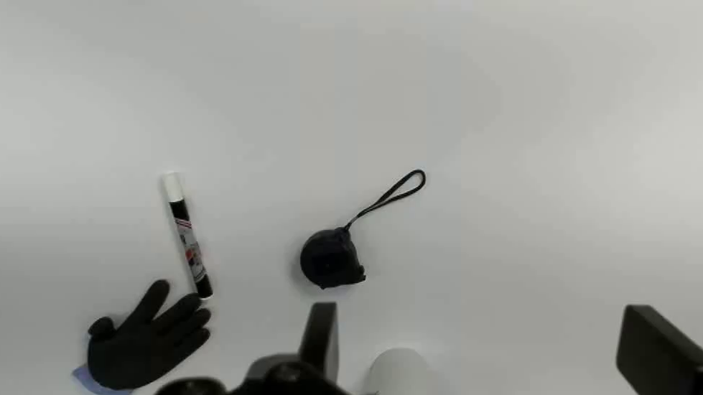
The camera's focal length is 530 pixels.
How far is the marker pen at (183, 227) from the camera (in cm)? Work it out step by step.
Physical span ~ 14.5 cm
Edge pixels: (167, 173), (205, 298)
Span in the image = sqrt((205 - 167)**2 + (298 - 173)**2) = 131 px
Depth = focal length * physical span / span in the image = 530 * 14.5 / 131 = 58.7 cm
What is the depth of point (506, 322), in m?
0.643
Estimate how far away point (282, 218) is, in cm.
57.7
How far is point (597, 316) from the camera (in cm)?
64.3
